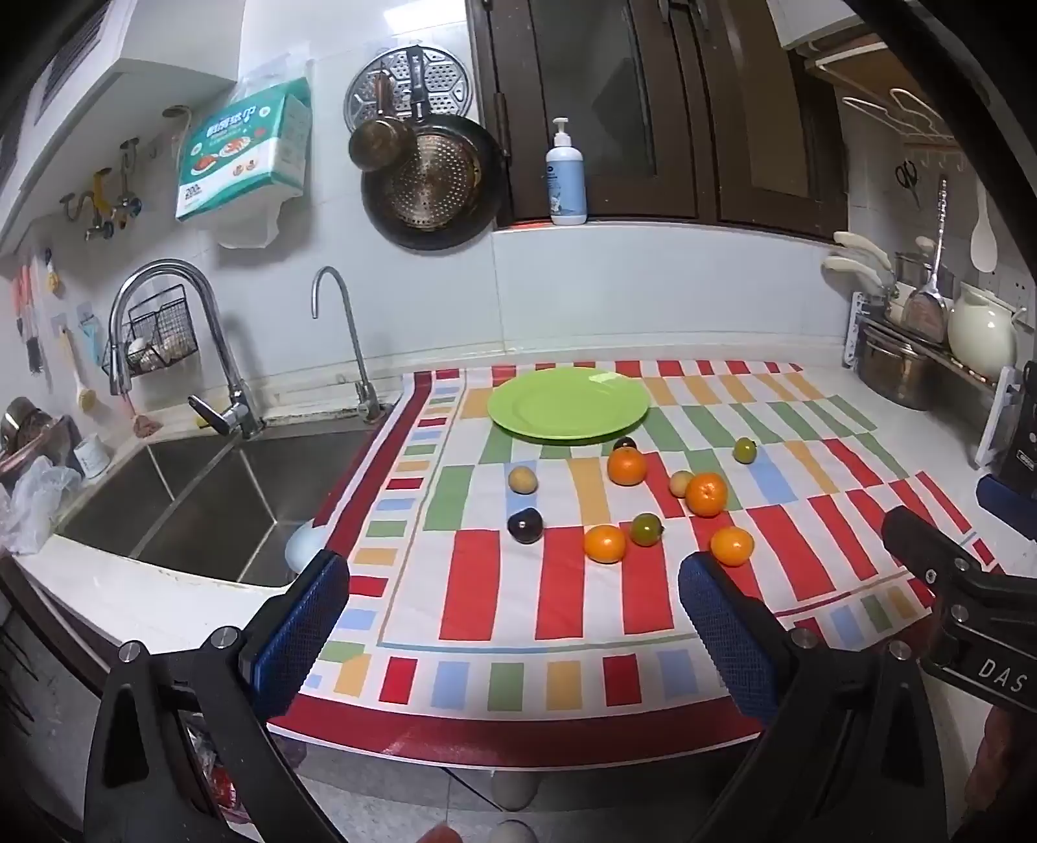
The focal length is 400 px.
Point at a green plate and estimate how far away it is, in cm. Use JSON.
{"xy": [567, 402], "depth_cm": 55.1}
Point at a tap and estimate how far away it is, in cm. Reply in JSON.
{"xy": [239, 417], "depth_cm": 59.3}
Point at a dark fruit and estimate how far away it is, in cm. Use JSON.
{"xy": [524, 525], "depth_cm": 32.8}
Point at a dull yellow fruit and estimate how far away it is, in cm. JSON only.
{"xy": [678, 481], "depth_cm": 35.6}
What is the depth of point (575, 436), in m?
0.448
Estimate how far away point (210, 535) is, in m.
0.526
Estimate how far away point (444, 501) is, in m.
0.394
